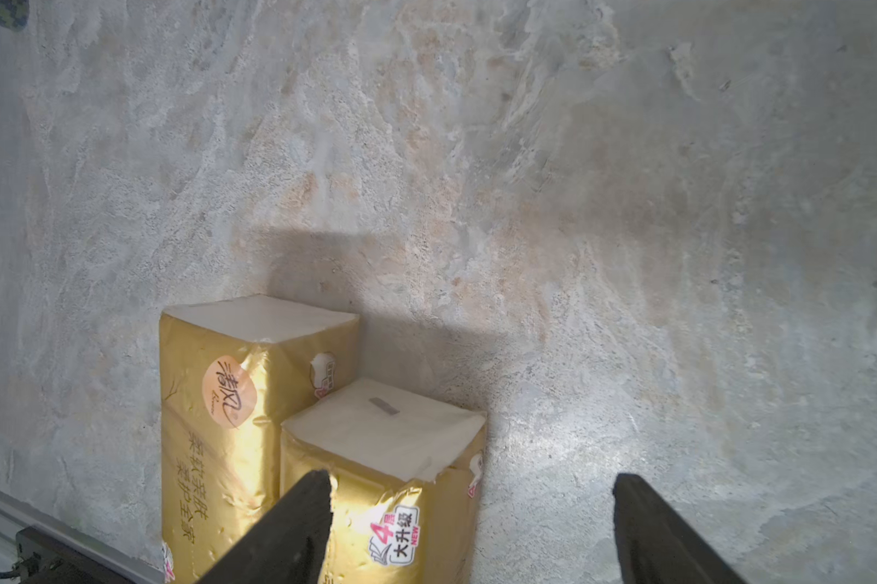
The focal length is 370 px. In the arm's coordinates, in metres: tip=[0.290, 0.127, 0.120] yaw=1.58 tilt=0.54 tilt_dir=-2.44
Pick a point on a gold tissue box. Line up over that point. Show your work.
Gold tissue box: pixel (257, 353)
Where the gripper would land: (544, 369)
Gap right in the picture ≈ -0.117 m
Gap up in the picture ≈ 0.014 m
Picture right, in the arm's axes = (cos(yaw), sin(yaw)) = (cos(1.58), sin(1.58)) = (-0.009, 1.000)
Picture up, in the arm's axes = (-sin(yaw), cos(yaw)) = (-1.000, -0.009)
Move = gap right · picture right + gap up · picture up = -0.117 · (-0.009, 1.000) + 0.014 · (-1.000, -0.009) = (-0.013, -0.117) m
Target = tip + move = (0.290, 0.127) + (-0.013, -0.117) = (0.277, 0.010) m
Distance to move = √((-0.013)² + (-0.117)²) = 0.118 m
Lined up already (within 0.02 m)? 0.118 ≥ 0.02, so no
